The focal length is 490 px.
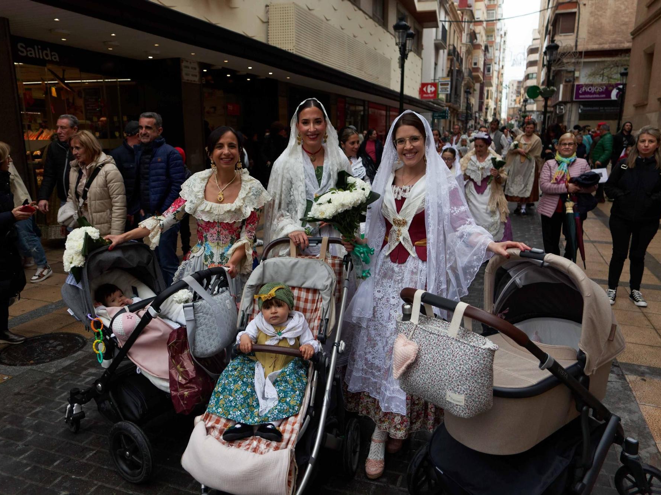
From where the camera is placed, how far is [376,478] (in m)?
3.15

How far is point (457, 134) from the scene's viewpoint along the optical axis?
22917mm

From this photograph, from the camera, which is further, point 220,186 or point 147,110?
point 147,110

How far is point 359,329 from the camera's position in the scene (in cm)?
348

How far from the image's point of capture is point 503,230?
25.3 feet

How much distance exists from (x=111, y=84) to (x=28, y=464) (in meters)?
9.73

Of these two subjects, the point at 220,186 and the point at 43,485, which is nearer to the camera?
the point at 43,485

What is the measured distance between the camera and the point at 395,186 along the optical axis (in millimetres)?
3387

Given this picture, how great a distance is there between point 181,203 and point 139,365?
55.4 inches

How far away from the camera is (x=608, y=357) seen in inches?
99.2

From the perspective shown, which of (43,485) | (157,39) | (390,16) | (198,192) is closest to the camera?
(43,485)

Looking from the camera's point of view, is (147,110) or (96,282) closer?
(96,282)

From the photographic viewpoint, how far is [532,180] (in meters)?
11.0

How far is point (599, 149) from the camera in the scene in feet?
45.2

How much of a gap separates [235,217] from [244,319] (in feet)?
3.35

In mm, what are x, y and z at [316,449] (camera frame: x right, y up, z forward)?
(-77, -1077, 2591)

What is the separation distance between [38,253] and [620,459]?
742 cm

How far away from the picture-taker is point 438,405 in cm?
228

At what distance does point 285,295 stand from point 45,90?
352 inches

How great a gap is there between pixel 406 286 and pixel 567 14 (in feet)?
146

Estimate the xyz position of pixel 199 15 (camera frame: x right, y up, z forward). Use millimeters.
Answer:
(-2871, 5084, 10532)

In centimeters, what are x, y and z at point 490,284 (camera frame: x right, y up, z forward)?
(97, -22, 298)

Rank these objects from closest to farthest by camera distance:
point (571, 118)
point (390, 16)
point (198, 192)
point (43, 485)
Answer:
point (43, 485) < point (198, 192) < point (390, 16) < point (571, 118)
